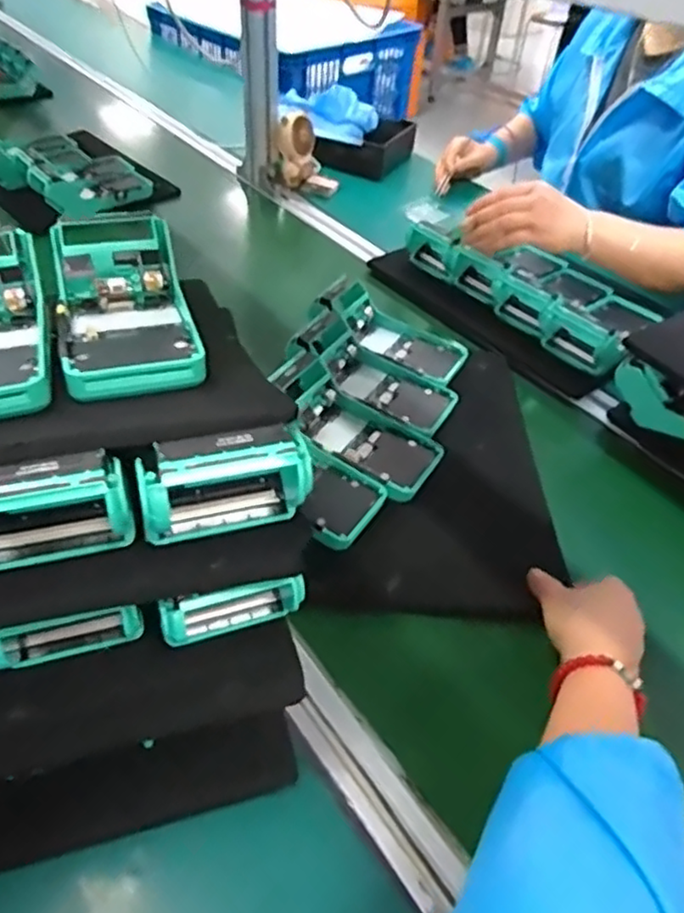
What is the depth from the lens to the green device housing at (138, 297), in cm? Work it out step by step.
Opposite edges: (128, 214), (128, 398)
Real span parallel to the image plane: about 11.1 cm
Span in the image = 398 - 214 = 184 px
Focal length: about 650 px
Distance = focal length * real span / span in the image = 650 * 11.1 / 184 = 39.2 cm
